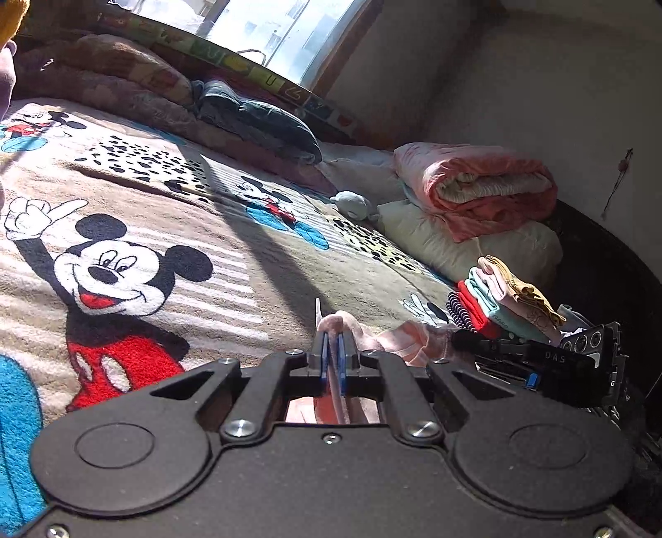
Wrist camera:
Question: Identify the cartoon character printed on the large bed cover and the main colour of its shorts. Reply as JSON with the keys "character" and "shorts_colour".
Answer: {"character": "Mickey Mouse", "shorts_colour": "red"}

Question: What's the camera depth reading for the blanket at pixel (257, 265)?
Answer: 37.8 cm

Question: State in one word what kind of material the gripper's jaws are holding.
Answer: cloth

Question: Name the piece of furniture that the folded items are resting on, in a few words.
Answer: a bed

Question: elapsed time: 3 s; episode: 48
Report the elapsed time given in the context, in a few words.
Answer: 3 seconds

